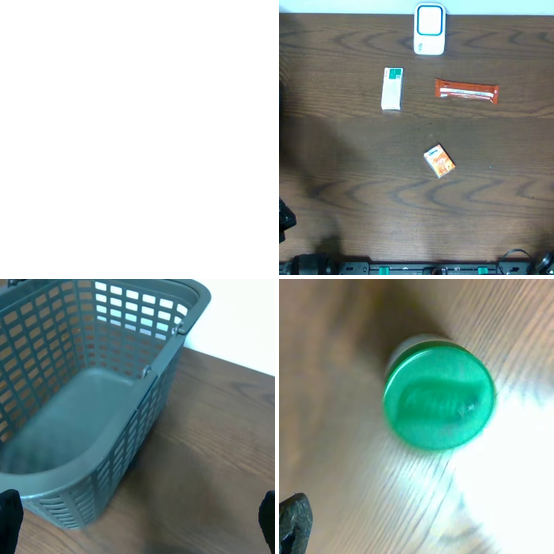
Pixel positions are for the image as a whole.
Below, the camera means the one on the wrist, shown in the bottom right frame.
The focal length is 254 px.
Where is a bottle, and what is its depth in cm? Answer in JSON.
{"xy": [438, 396], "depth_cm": 14.8}
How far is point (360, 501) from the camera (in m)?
0.269
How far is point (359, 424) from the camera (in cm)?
23.8
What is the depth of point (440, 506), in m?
0.282
